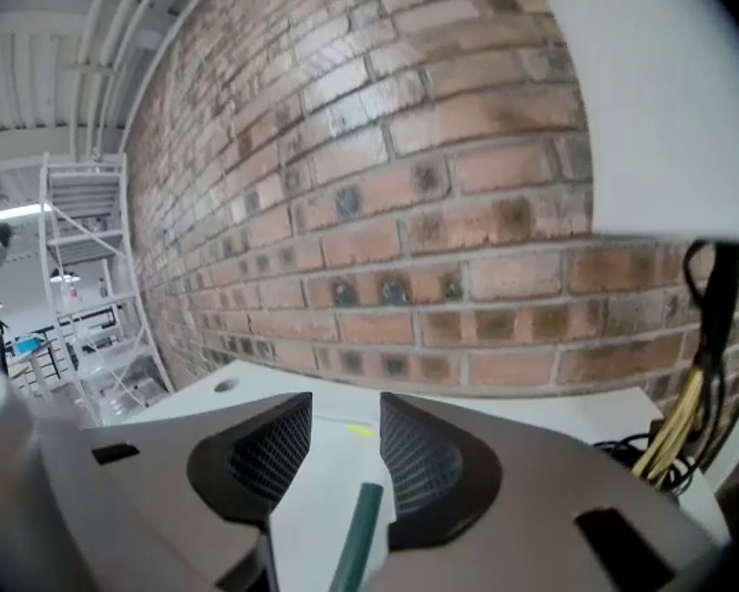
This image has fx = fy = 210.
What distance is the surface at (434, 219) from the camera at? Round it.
It's about 25 cm away.

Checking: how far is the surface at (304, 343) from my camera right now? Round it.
The camera is 40 cm from the surface at (304, 343).

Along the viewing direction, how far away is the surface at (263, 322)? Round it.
Approximately 44 cm.

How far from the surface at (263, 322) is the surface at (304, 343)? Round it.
Approximately 13 cm.

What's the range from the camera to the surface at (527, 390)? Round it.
I'd estimate 25 cm.

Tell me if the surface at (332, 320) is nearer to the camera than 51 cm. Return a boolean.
True

